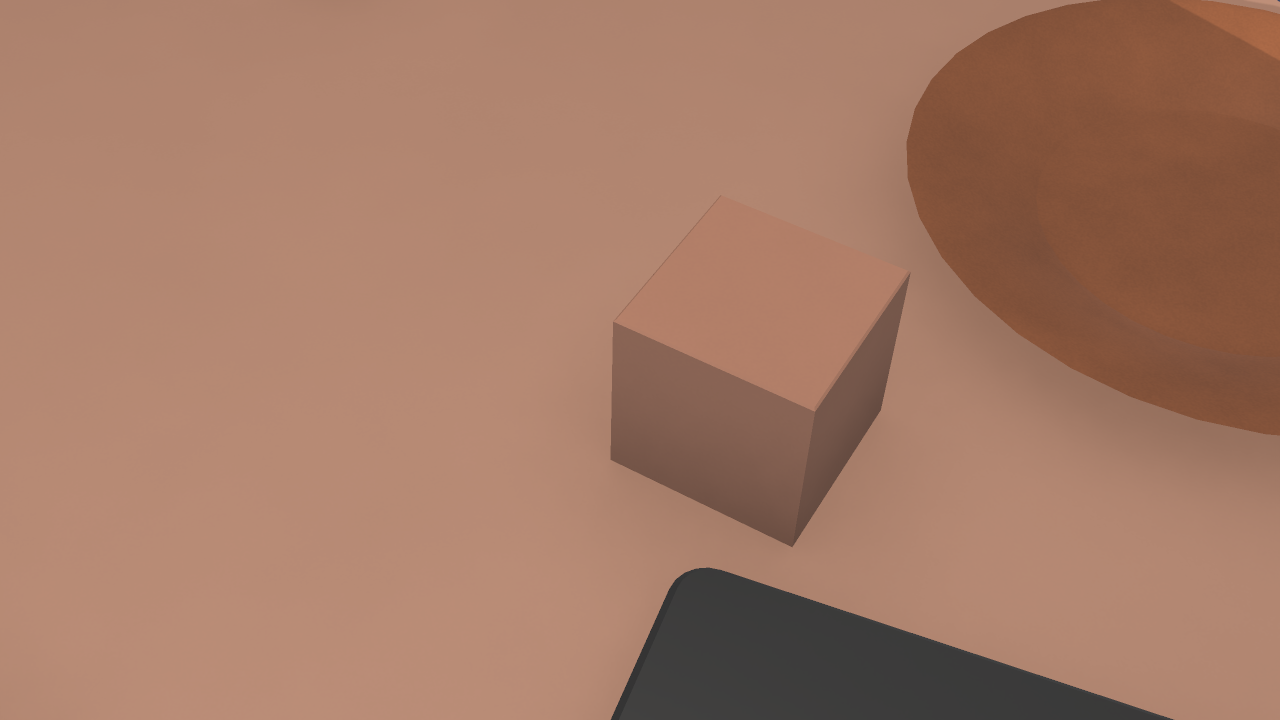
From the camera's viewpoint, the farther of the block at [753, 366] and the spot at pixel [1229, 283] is the spot at pixel [1229, 283].
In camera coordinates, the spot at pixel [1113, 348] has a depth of 396 millimeters.
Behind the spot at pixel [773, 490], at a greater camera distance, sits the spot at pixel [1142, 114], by 121 millimeters.
